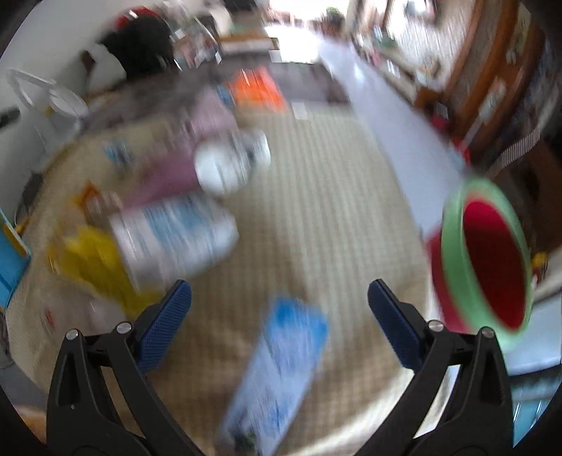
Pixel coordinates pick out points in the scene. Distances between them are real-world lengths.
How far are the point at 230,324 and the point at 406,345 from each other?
16.5 centimetres

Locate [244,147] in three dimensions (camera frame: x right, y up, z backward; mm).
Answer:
(-40, 86, -241)

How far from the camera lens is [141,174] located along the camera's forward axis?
0.755 ft

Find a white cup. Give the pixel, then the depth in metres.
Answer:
(232, 161), 0.229 metres

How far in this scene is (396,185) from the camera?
0.28m

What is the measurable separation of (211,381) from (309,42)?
14.412 feet

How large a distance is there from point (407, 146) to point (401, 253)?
1670 millimetres

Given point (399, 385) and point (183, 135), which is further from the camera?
point (183, 135)

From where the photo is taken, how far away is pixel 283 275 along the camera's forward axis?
0.21 m

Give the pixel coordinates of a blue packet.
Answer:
(278, 379)

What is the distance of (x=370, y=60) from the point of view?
238.9 centimetres

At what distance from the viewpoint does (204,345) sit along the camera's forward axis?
17.4cm

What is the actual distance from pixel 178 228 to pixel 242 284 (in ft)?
0.27

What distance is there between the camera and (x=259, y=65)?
481 millimetres

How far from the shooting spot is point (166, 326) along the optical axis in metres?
0.08

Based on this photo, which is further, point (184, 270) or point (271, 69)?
point (271, 69)

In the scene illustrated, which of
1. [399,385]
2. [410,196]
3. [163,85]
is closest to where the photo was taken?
[399,385]

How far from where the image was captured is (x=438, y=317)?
18.5cm

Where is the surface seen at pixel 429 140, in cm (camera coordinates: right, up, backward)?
(140.0, 74.1, -155.8)

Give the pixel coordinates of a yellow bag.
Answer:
(98, 270)
